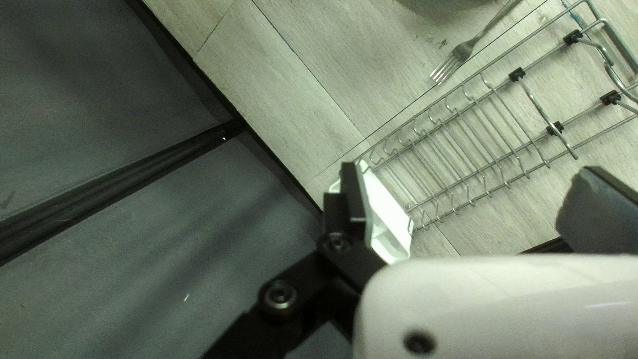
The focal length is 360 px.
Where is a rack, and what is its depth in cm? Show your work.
Pixel: (455, 155)
Edges: (471, 75), (537, 168)
Size in the image = √((537 − 471)² + (168 − 75)²) = 114 px
True size ≈ 16.5 cm
Depth = focal length × true size / size in the image = 360 × 16.5 / 114 = 52.1 cm
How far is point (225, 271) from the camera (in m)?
0.526
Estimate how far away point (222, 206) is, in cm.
60.0
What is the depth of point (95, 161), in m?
0.498
